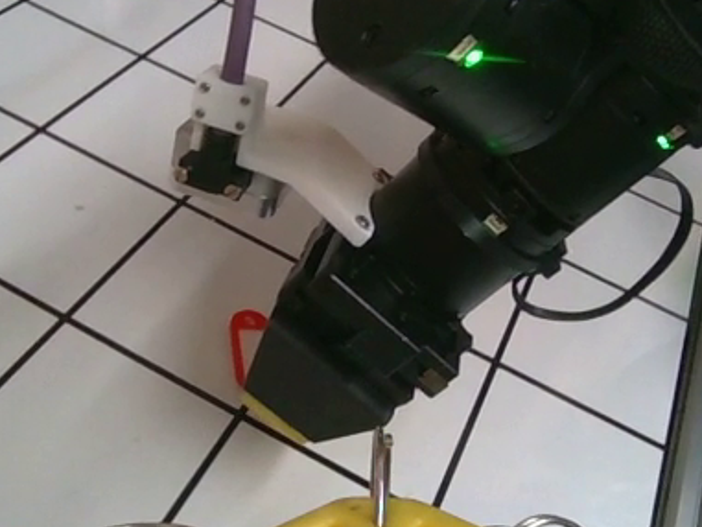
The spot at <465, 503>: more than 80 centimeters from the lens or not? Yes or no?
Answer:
no
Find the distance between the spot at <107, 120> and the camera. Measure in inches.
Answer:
The depth is 18 inches.
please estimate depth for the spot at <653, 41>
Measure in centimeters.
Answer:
Looks like 18 centimeters.
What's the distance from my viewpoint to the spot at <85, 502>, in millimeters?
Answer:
I'd say 303 millimeters.
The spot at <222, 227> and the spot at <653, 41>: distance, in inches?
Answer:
Just about 11 inches.
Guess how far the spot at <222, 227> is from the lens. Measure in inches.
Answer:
The camera is 16 inches from the spot at <222, 227>.
